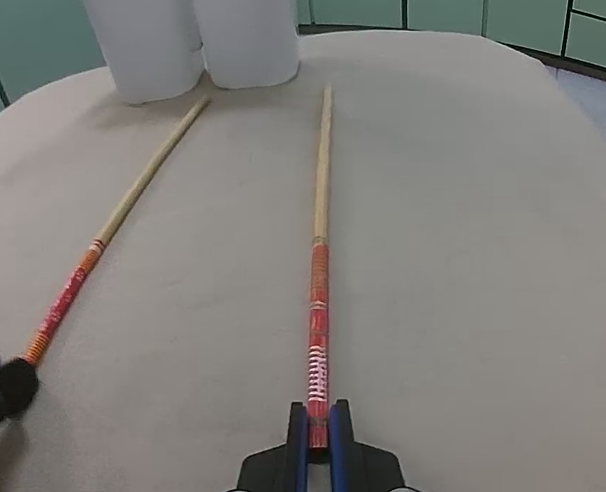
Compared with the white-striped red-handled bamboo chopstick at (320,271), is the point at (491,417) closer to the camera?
yep
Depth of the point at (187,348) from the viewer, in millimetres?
145 millimetres
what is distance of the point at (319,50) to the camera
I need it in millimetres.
358 millimetres
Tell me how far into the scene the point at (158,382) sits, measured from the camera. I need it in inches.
5.4 inches
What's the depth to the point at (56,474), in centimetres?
11.3 centimetres
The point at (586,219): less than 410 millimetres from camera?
yep
